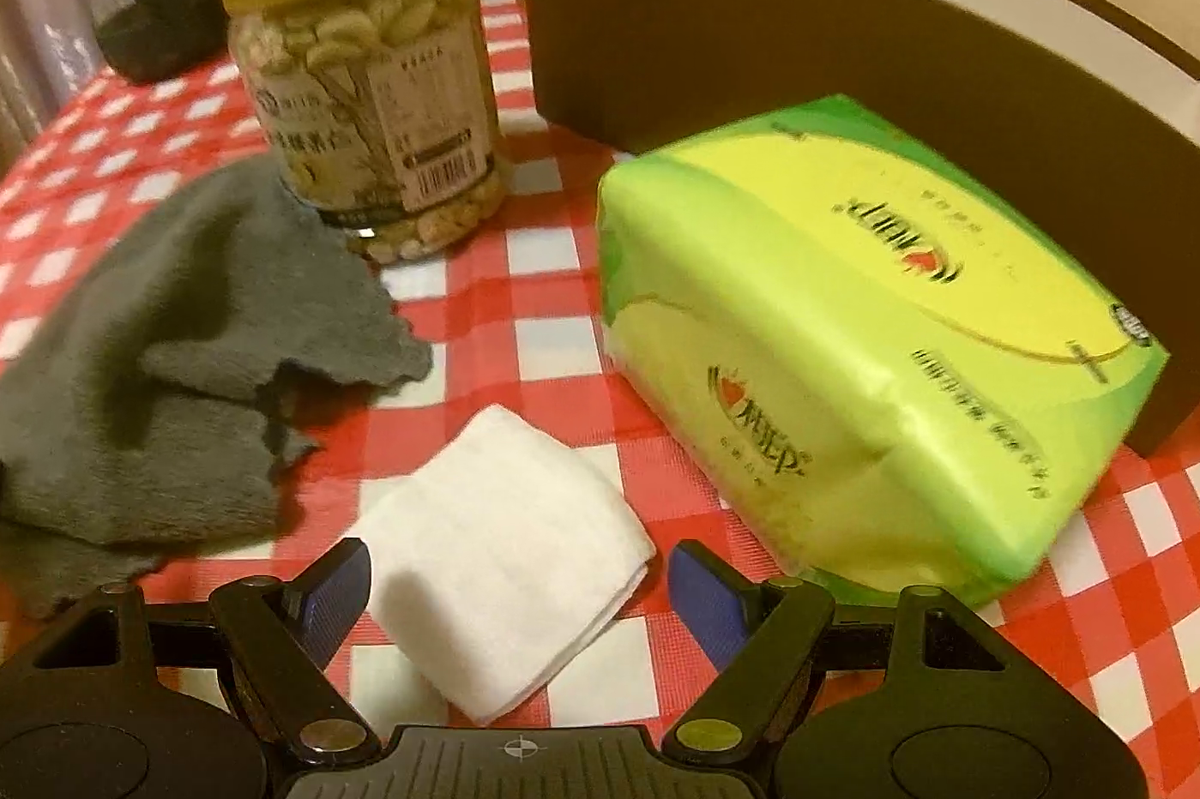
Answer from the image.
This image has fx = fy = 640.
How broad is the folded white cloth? 3.0 inches
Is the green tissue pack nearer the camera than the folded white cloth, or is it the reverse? The green tissue pack
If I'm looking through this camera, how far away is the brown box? 7.0 inches
